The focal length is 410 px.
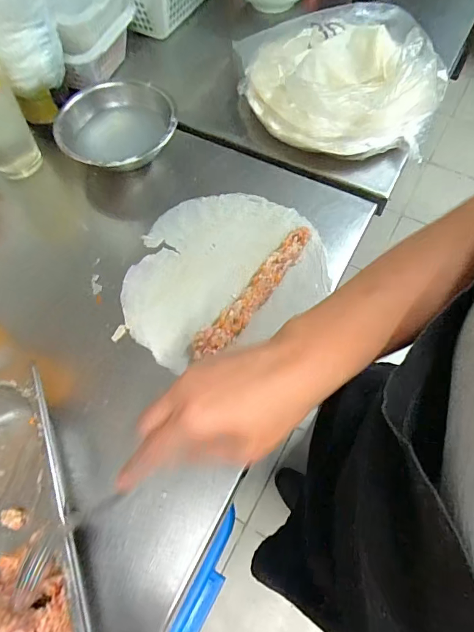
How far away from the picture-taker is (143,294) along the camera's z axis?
0.466m

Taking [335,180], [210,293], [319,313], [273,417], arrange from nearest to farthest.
[273,417] → [319,313] → [210,293] → [335,180]

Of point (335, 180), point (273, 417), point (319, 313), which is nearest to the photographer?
point (273, 417)

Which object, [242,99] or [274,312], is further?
[242,99]

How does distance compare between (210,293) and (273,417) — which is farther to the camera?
(210,293)

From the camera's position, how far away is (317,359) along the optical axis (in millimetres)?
263

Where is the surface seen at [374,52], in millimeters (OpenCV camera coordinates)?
(192, -369, 570)

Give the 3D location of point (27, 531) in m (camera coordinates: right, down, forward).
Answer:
(-0.186, 0.192, 0.362)

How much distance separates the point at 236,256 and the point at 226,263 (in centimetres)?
1.4

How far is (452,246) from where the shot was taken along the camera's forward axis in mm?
300

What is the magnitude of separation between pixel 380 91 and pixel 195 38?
0.376 meters

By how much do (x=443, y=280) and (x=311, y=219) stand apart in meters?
0.248

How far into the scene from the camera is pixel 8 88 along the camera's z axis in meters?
0.485

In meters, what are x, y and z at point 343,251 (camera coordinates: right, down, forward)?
(0.126, -0.076, 0.480)

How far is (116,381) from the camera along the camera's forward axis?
433mm

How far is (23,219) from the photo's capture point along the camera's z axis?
0.636 meters

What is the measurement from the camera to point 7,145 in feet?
1.728

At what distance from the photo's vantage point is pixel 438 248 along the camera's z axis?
304mm

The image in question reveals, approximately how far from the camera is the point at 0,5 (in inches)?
16.35

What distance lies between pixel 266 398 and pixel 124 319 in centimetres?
25.4

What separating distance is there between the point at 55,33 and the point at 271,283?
399 millimetres

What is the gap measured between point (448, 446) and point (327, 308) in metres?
0.117

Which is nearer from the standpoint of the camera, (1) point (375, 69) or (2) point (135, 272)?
(2) point (135, 272)
